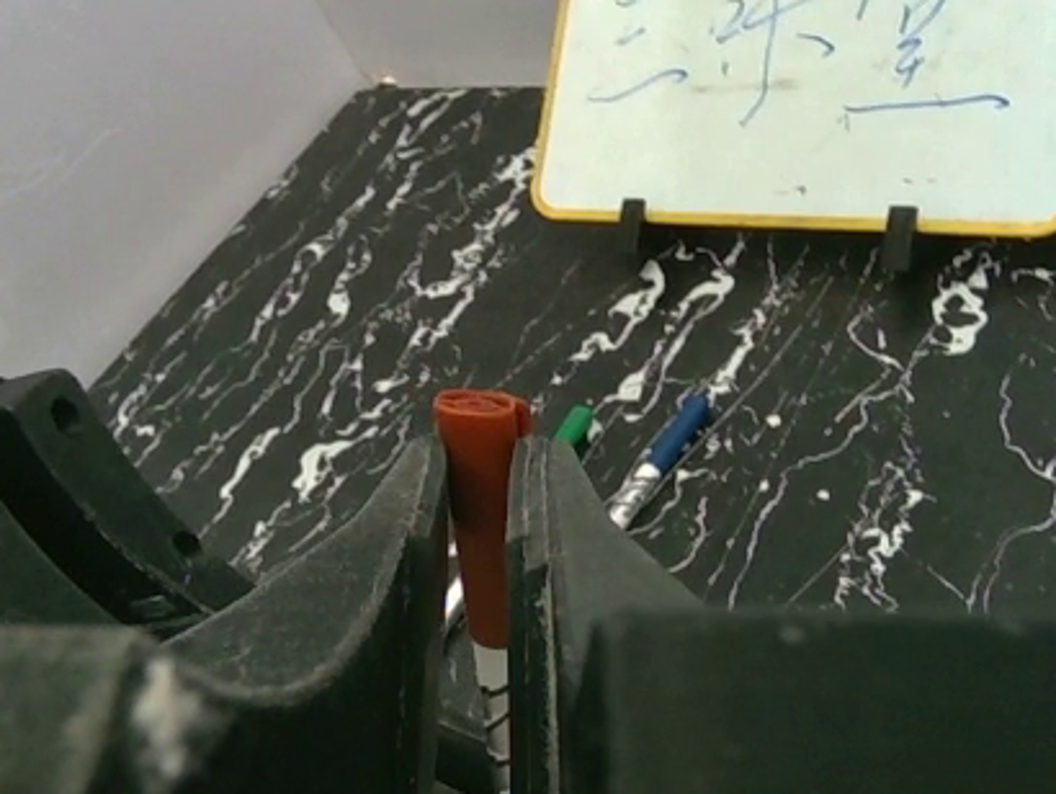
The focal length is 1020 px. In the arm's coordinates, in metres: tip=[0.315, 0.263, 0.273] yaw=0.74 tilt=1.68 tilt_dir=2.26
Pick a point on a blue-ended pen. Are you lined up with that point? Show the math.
Blue-ended pen: pixel (670, 434)
Where the gripper would land if lowered straight down: (487, 458)
Error right in the image ≈ -0.028 m (measured in the arm's xy plane; from this camera angle, the point appears right of the landing spot)
Error up in the image ≈ 0.217 m
Image right, in the arm's axes = (cos(yaw), sin(yaw)) = (cos(0.74), sin(0.74)) = (0.738, 0.674)
Image up, in the arm's axes = (-sin(yaw), cos(yaw)) = (-0.674, 0.738)
Move = error right * image right + error up * image up = -0.028 * (0.738, 0.674) + 0.217 * (-0.674, 0.738) = (-0.167, 0.141) m
Goal = tip + move = (0.315, 0.263) + (-0.167, 0.141) = (0.148, 0.404) m
Length of the move = sqrt((-0.167)^2 + 0.141^2) = 0.219 m
Lined up (within 0.02 m)? 0.219 >= 0.02, so no
